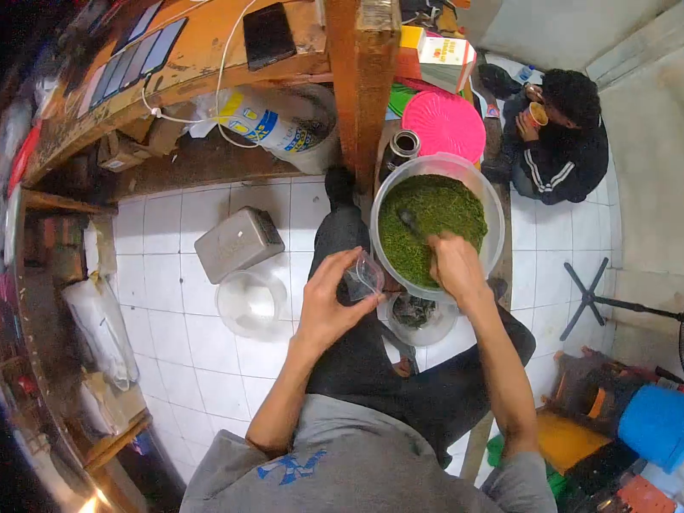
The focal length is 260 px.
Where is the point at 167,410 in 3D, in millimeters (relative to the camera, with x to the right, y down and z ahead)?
(-1029, 857, 1065)

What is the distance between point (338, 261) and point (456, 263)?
0.173m

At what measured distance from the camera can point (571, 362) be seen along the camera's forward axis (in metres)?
1.095

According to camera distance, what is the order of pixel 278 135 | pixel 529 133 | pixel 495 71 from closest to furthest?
1. pixel 278 135
2. pixel 529 133
3. pixel 495 71

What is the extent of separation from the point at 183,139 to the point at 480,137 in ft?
3.831

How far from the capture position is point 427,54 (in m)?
0.493

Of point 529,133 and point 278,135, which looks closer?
point 278,135

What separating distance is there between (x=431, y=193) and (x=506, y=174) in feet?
2.721

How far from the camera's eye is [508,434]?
291 millimetres

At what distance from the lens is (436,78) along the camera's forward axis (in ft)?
1.826

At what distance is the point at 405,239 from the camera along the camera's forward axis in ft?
1.620

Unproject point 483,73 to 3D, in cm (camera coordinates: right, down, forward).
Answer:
(73.9, -102.2, 103.5)

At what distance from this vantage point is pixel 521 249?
108.9cm

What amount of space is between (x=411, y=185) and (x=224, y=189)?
92.3 centimetres

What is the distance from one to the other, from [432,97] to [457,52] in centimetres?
16.0

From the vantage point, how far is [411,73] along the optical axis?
56.4cm

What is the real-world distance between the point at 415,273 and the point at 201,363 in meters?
1.182

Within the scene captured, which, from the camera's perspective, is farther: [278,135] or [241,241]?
[241,241]

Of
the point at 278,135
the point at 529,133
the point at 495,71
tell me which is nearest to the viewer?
the point at 278,135

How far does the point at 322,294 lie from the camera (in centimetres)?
33.7

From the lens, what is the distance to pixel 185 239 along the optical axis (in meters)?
1.132

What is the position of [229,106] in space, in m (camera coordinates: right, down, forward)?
(-0.250, -0.313, 0.459)
